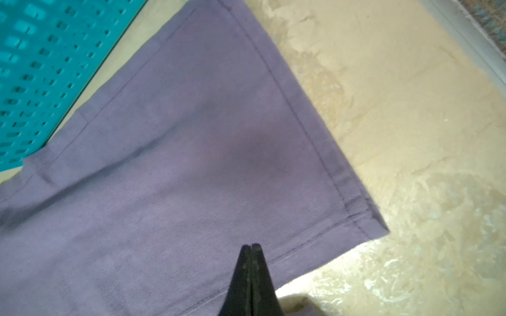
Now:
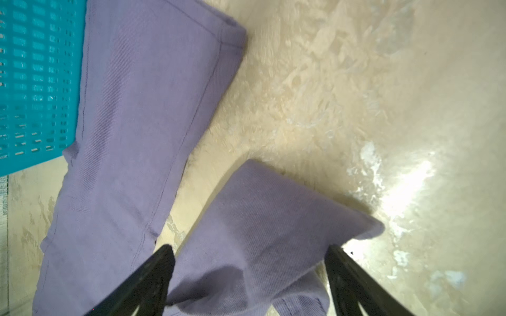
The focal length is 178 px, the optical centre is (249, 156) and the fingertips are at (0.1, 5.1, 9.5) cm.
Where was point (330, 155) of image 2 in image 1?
out of view
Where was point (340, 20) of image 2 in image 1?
[451, 224]
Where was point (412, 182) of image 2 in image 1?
out of view
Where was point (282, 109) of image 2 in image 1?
[364, 269]
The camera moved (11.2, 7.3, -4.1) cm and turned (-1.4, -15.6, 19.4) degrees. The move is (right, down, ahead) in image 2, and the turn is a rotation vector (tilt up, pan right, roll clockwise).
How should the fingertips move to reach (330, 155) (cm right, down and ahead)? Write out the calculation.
In image 1: out of view, so can't triangulate
Depth by eye ≈ 13.5 cm
Right of the camera = (x - centre x) × depth / focal length = (330 - 249) × 13.5 / 178 = 6.1 cm
Down from the camera = (y - centre y) × depth / focal length = (155 - 156) × 13.5 / 178 = -0.1 cm
From the fingertips = (right, down, depth) - fingertips = (6.1, -0.1, 13.5) - (0.1, 5.1, 9.5) = (6.0, -5.2, 4.0) cm
Between the fingers? no
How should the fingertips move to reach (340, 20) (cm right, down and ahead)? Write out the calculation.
In image 1: (451, 224)
Lens distortion: small
Without the rotation = (451, 224) rotated by (1.4, 15.6, -19.4) degrees = (636, 135)
Shift in x = 636 - 340 = 296 px
Pixels from centre = 636 - 249 = 387 px
Depth = (focal length × move right - pixels from centre × move ahead) / shift = (178 × 11.2 - 387 × (-4.1)) / 296 = (1993.6 - (-1586.7)) / 296 = 3580.3 / 296 = 12.1 cm
Right of the camera ≈ 6.2 cm
Down from the camera ≈ -8.6 cm
From the fingertips = (right, down, depth) - fingertips = (6.2, -8.6, 12.1) - (0.1, 5.1, 9.5) = (6.1, -13.7, 2.6) cm
Between the fingers? no
